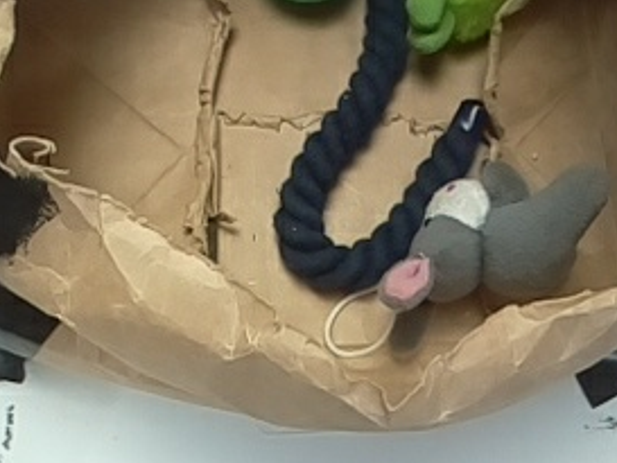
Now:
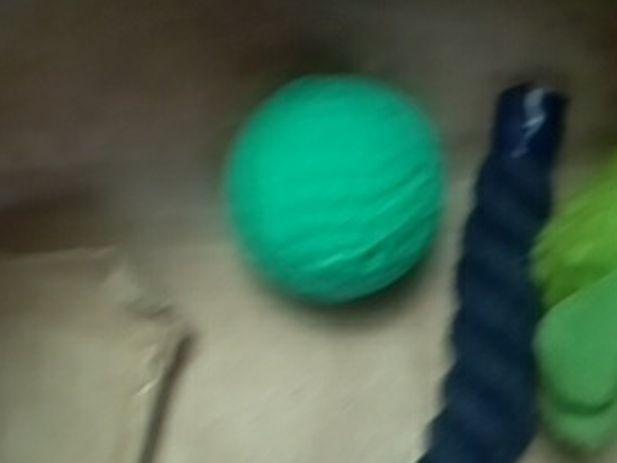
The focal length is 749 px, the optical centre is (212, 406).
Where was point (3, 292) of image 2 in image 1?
[131, 6]
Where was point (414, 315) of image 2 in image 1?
[348, 16]
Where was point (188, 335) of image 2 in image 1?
[233, 28]
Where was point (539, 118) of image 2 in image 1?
out of view
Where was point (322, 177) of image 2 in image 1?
out of view
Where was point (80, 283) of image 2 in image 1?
[174, 1]
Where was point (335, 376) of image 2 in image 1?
[310, 44]
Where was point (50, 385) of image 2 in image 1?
[161, 51]
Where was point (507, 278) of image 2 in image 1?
out of view
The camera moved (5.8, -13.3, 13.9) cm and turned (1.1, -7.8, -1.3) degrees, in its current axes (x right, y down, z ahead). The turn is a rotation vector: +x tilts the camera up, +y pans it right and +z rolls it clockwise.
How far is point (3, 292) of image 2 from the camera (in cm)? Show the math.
Same point in image 1: (131, 6)
Lens distortion: too large to triangulate
Estimated depth ≈ 16.4 cm
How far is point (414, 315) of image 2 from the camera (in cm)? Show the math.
Same point in image 1: (348, 16)
Lens distortion: too large to triangulate
Estimated depth ≈ 15.0 cm
